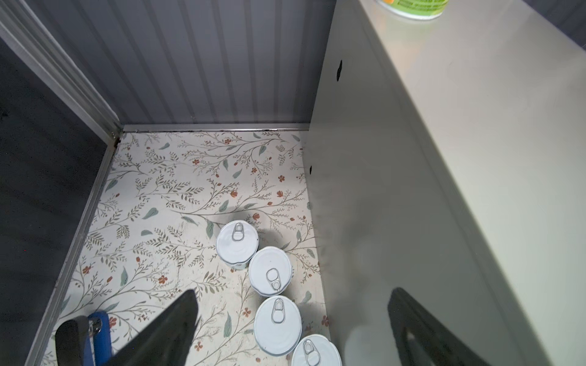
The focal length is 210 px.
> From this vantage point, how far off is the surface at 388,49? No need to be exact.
6 inches
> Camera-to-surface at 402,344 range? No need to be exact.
3 inches
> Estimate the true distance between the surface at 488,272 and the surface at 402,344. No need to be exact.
2 inches
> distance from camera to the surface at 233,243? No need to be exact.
14 inches
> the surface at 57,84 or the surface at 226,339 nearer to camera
the surface at 226,339
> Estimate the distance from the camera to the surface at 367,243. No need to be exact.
8 inches
